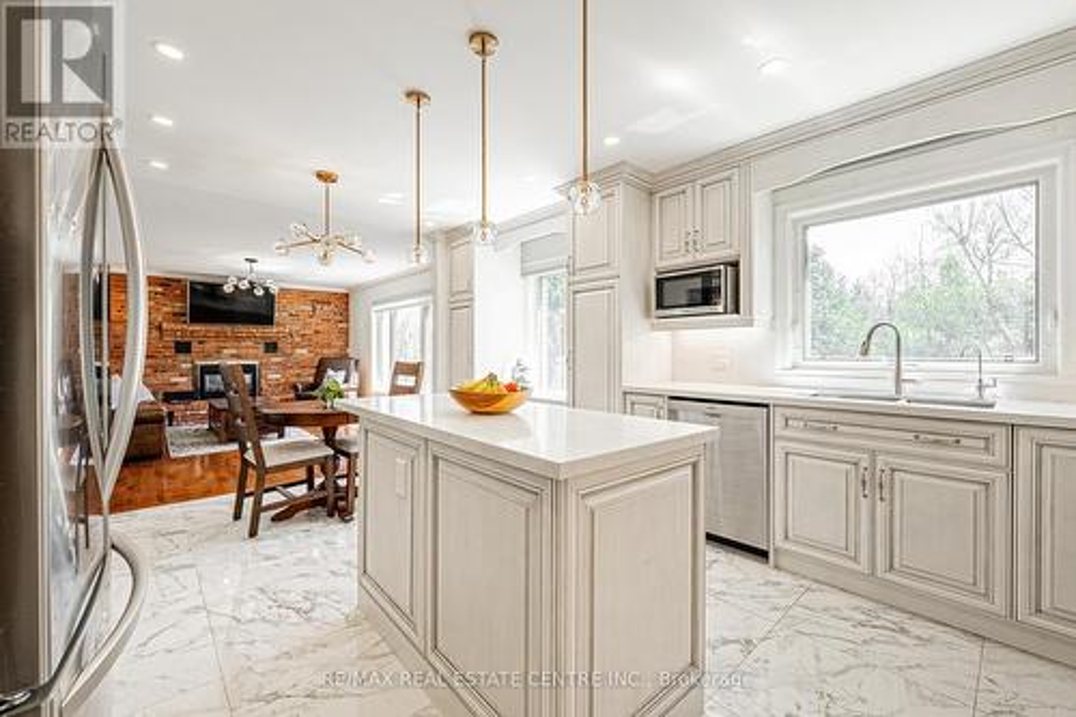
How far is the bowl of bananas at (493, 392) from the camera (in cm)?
179.2
